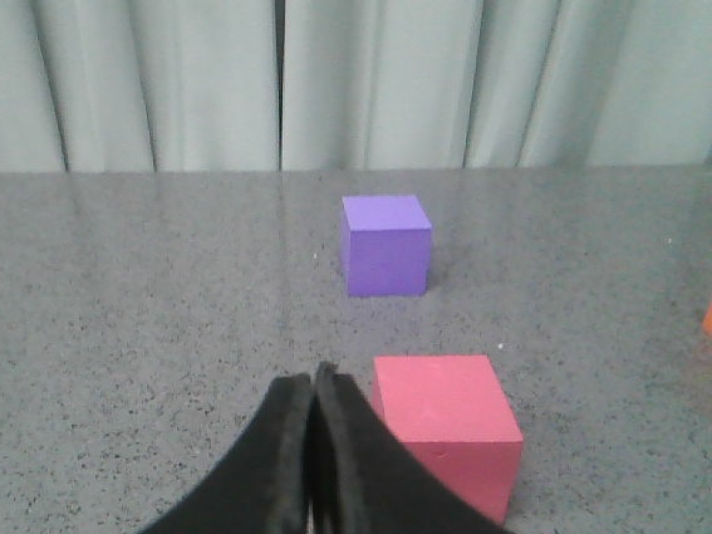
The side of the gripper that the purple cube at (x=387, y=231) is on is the right.
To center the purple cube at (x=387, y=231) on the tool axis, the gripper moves 6.1 centimeters to the right and 5.5 centimeters down.
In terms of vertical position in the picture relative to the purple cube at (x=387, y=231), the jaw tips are further down.
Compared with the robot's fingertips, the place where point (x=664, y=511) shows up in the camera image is lower.
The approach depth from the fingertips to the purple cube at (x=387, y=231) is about 33.4 centimeters.
